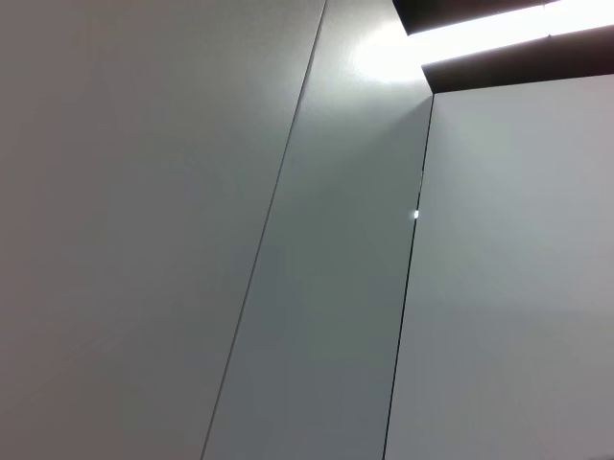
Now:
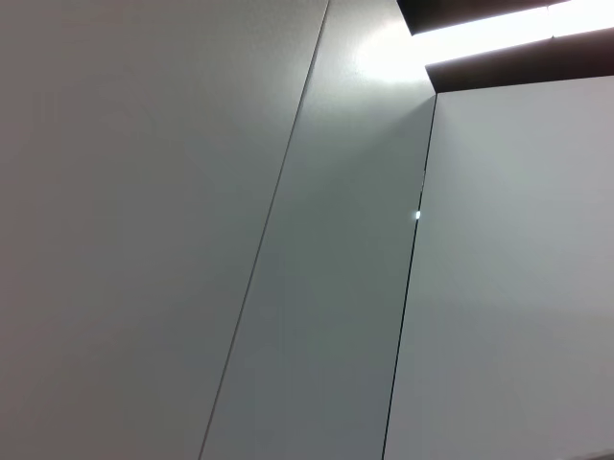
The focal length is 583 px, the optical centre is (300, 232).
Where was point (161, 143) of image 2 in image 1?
[159, 147]
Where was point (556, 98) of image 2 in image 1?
[553, 97]
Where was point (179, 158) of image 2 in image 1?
[177, 162]
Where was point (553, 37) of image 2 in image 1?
[549, 36]
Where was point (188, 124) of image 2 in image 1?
[185, 127]
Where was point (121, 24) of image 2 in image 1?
[117, 29]
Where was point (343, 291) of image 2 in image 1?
[342, 293]
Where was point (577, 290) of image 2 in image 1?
[575, 289]
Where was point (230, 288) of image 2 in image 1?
[229, 291]
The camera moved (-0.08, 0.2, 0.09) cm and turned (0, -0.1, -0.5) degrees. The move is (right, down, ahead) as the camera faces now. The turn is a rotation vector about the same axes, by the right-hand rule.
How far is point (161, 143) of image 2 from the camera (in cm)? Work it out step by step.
In image 1: (159, 147)
Lens distortion: small
With the camera's turn undone = (159, 147) rotated by (0, 0.1, 0.5) degrees = (161, 146)
Parallax in y = 146 - 143 = 3 px, too small to triangulate
Estimated depth ~ 48.0 cm
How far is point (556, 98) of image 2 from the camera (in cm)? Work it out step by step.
In image 1: (553, 97)
Lens distortion: small
With the camera's turn undone = (553, 97) rotated by (0, 0.1, 0.5) degrees = (555, 99)
Parallax in x = 555 - 556 = -1 px, too small to triangulate
Estimated depth ~ 100.3 cm
